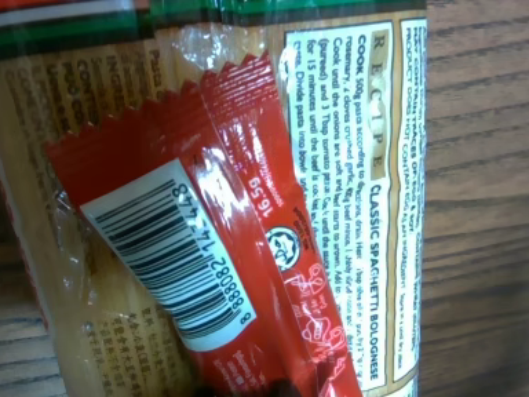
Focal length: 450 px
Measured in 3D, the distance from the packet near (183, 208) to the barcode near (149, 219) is 5 millimeters.
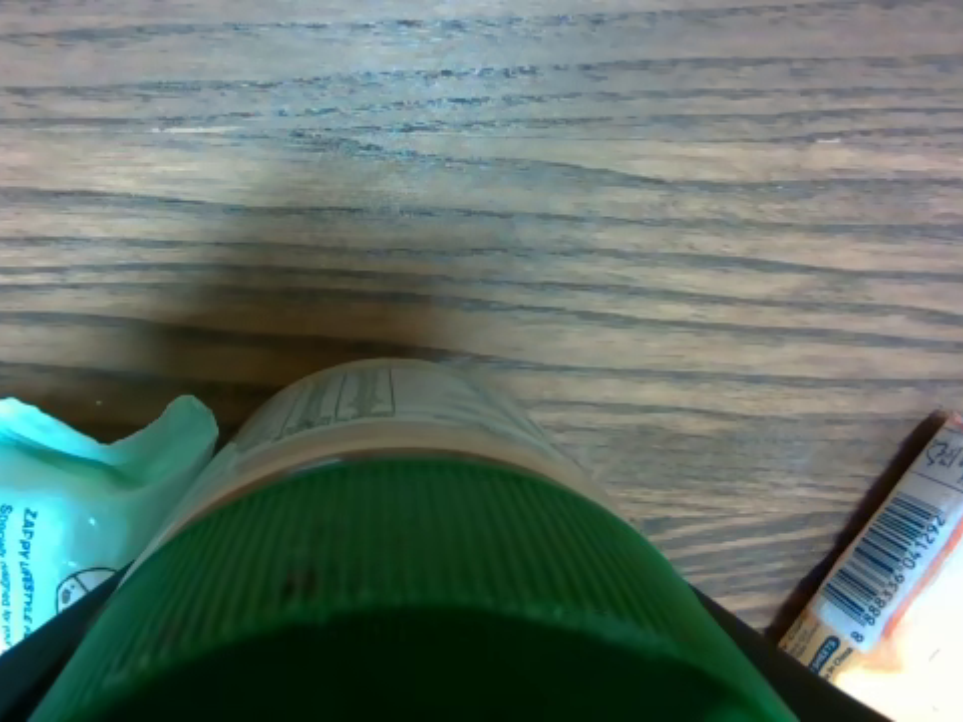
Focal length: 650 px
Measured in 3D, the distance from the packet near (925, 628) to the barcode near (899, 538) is 16 millimeters.
